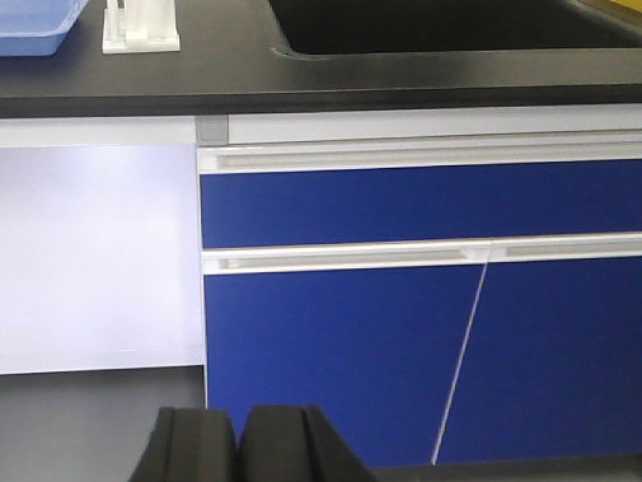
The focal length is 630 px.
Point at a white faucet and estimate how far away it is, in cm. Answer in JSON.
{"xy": [140, 26], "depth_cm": 83.3}
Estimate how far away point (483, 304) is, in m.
0.914
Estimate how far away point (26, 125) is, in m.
0.701
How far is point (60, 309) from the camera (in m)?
1.321
